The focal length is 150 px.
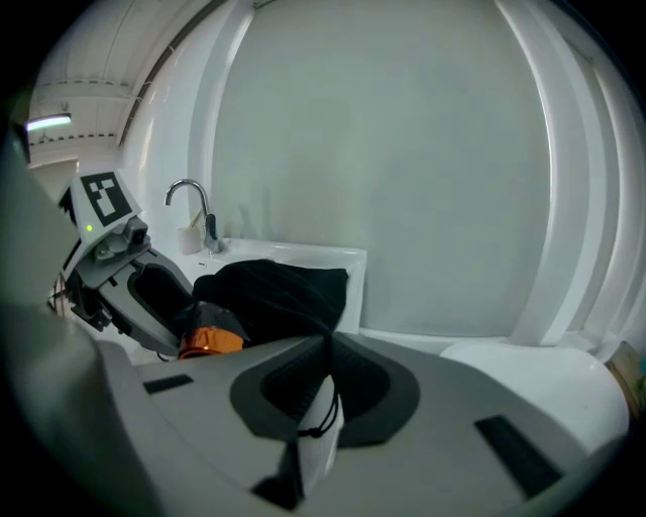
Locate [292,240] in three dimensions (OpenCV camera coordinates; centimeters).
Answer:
(-13.5, -6.0, 59.4)

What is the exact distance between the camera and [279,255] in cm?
43.3

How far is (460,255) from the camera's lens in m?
0.429

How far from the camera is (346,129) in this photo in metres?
0.424

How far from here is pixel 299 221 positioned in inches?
22.31

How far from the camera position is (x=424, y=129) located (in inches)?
13.88

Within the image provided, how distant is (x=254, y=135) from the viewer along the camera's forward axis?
517 mm

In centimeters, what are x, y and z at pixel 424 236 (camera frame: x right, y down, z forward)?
(32.6, -6.4, 45.4)

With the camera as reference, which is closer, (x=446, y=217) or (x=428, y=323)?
(x=446, y=217)

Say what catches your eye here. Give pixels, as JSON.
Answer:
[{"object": "bag", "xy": [275, 292]}, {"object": "orange ring", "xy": [209, 341]}]

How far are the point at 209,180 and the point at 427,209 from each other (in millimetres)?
955

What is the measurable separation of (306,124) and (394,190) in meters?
0.395

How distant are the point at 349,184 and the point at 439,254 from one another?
390mm

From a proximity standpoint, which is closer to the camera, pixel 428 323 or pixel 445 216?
pixel 445 216

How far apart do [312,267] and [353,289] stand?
5.98 inches

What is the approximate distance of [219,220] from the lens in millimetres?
689

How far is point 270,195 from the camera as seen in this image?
57.3 cm

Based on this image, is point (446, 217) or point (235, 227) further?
point (235, 227)
